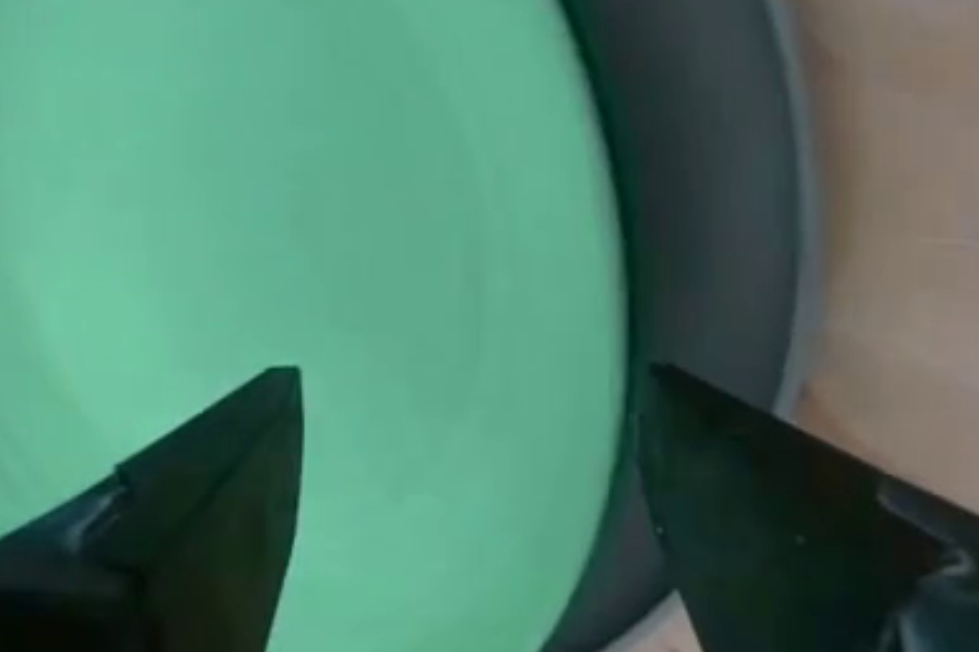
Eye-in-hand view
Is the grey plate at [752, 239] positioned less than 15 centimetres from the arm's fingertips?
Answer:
Yes
